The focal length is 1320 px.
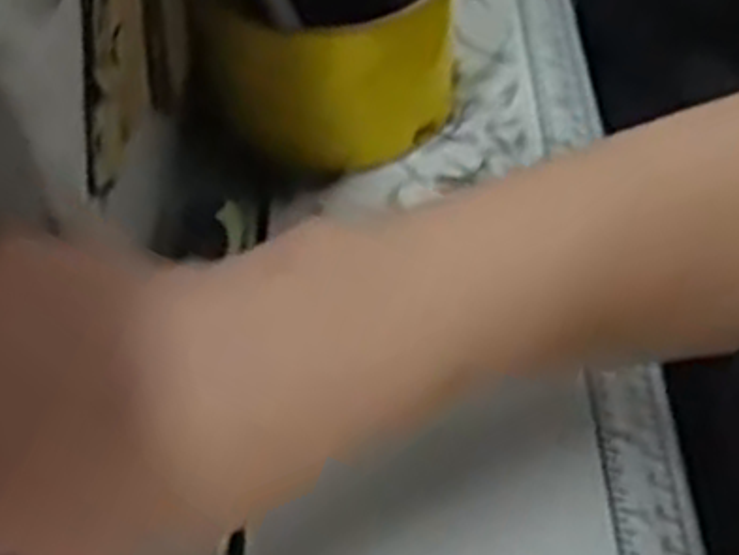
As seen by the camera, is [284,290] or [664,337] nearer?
[284,290]

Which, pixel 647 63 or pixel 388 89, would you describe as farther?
pixel 647 63

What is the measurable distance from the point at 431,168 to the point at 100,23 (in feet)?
0.466

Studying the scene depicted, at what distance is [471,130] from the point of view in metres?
0.452

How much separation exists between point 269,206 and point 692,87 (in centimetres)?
67.2

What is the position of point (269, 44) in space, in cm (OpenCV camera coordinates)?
(-3.2, -7.4, 41.3)

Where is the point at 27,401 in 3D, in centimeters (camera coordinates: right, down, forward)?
(-6.6, 2.4, 25.5)

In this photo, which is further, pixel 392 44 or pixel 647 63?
pixel 647 63

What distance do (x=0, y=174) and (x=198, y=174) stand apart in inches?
5.21

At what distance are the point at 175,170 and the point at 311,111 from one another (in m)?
0.048

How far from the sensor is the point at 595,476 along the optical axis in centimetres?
34.5

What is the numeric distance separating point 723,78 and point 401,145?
0.648 metres

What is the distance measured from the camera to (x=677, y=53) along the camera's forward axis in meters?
1.017

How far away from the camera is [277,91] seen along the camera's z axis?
16.69 inches

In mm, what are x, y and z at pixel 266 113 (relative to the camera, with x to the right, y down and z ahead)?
(-34, -54, 429)

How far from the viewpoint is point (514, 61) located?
482mm

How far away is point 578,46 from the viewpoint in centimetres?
51.8

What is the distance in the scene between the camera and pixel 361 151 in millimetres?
439

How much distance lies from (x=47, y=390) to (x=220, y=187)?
0.188 metres

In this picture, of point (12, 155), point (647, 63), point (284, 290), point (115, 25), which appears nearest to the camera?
point (284, 290)

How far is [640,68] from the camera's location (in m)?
1.026

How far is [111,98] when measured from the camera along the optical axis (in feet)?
1.095

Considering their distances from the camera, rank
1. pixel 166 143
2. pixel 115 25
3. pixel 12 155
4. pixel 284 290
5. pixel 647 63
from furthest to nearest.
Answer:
1. pixel 647 63
2. pixel 166 143
3. pixel 115 25
4. pixel 12 155
5. pixel 284 290
